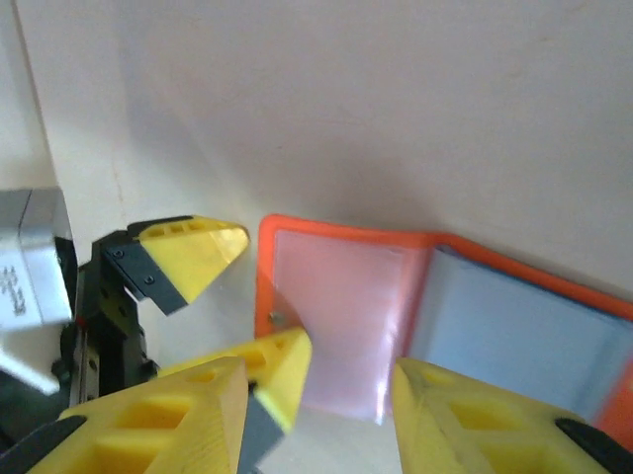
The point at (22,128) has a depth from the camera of 0.502 meters.
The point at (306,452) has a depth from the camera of 0.278 meters.
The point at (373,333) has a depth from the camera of 0.167 meters.
